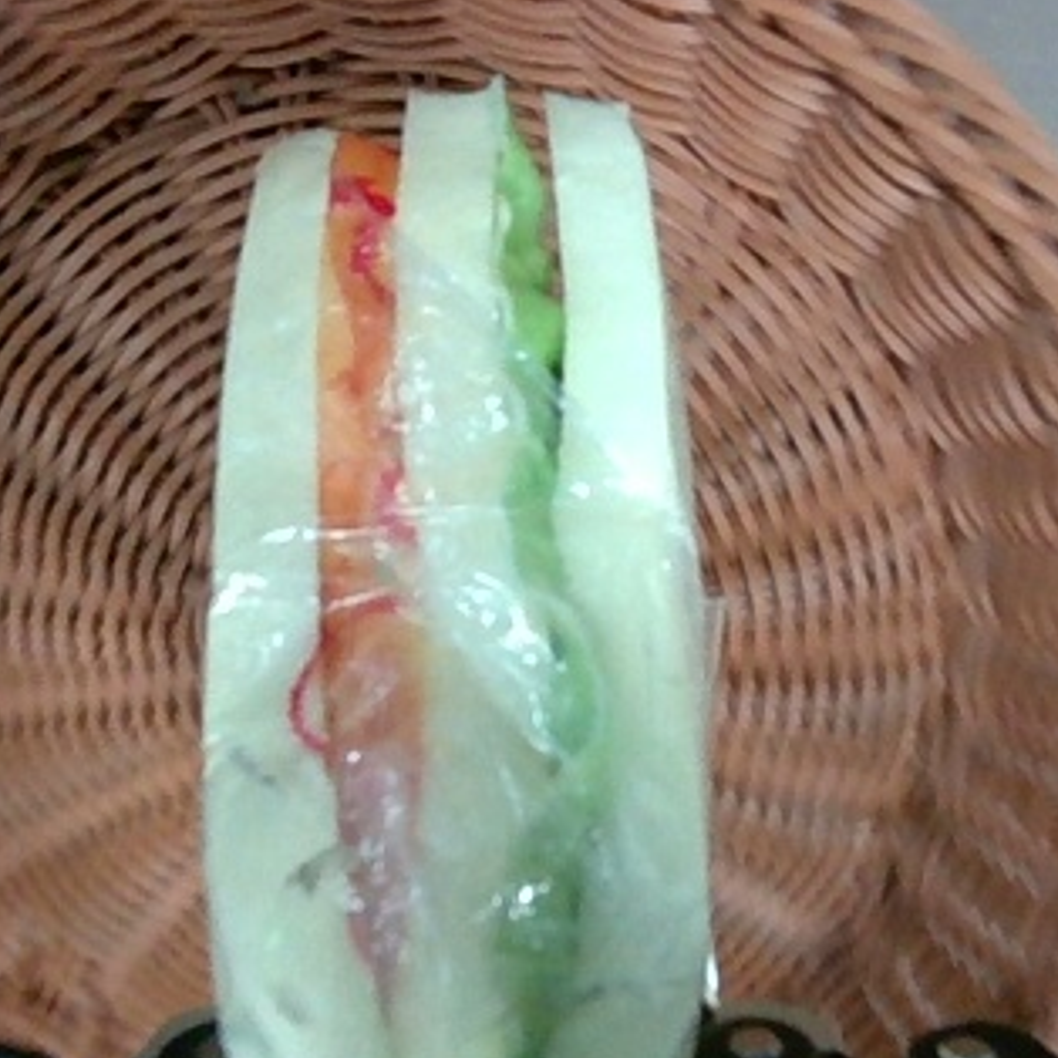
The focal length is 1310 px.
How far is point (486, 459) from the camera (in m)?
0.112
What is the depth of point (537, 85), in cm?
23.1
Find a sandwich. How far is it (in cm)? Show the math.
Pixel: (456, 678)
Edges: (204, 650), (710, 645)
Size in pixels = √((710 − 204)² + (650 − 645)²) = 506 px
Actual size ≈ 4.3 cm
Depth = focal length × actual size / size in pixels = 1310 × 4.3 / 506 = 11.1 cm
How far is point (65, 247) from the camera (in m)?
0.240
